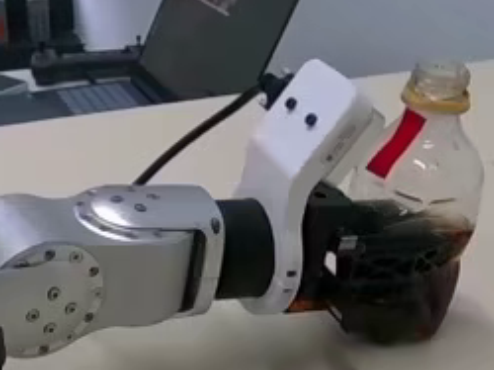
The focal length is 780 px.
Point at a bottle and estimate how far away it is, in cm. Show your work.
Position in the image: (423, 177)
Edges: (384, 340), (439, 63)
Size in the image = √((439 − 384)² + (340 − 63)²) = 282 px
Actual size ≈ 14.5 cm
Depth = focal length × actual size ÷ size in the image = 780 × 14.5 ÷ 282 = 40.1 cm
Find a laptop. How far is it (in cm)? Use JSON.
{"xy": [222, 18], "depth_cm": 94.5}
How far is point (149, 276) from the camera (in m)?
0.331
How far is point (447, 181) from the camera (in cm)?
38.7
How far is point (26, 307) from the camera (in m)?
0.309
